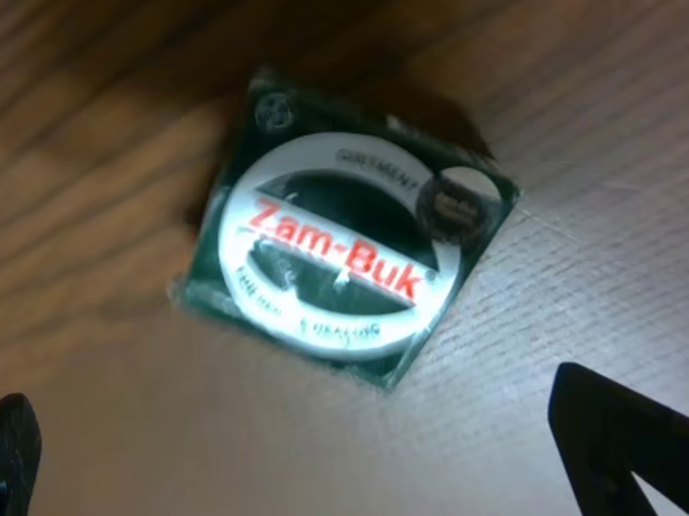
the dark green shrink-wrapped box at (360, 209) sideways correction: 0.018 m to the right
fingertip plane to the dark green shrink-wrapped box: 0.033 m
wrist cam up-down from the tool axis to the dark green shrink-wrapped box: 0.031 m up
